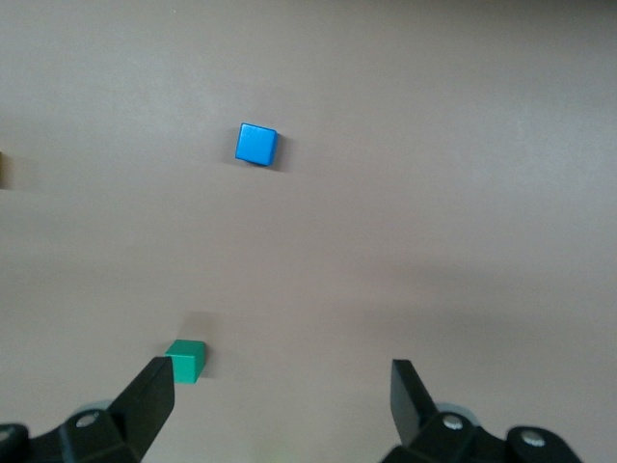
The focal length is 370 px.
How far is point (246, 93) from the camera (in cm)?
55.3
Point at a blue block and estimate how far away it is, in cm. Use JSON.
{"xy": [255, 149], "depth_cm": 51.9}
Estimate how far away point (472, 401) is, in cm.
64.1
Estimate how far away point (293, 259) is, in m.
0.60
